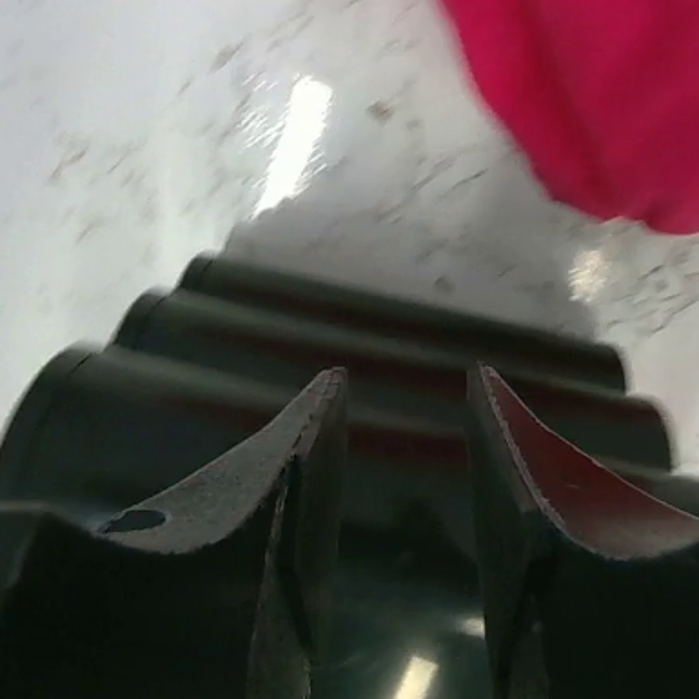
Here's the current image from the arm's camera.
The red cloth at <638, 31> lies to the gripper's right.
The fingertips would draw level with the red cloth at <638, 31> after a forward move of 15 cm.
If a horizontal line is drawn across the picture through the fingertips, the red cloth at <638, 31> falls above it.
